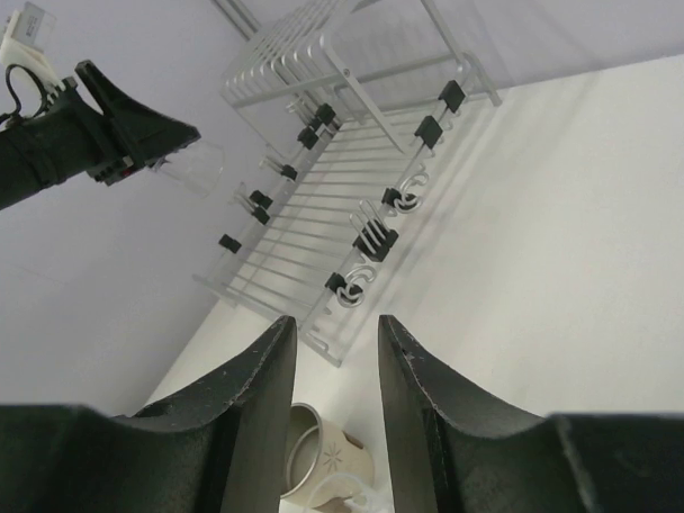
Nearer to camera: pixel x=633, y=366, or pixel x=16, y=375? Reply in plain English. Going with pixel x=633, y=366.
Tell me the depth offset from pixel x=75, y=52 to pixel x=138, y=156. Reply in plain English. -25.4 cm, approximately.
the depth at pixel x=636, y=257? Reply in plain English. The depth is 35.6 cm.
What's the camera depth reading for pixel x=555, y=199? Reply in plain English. Maybe 44.7 cm.
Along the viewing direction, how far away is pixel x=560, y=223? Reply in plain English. About 42.4 cm.
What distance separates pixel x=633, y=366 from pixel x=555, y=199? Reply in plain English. It comes to 19.4 cm.
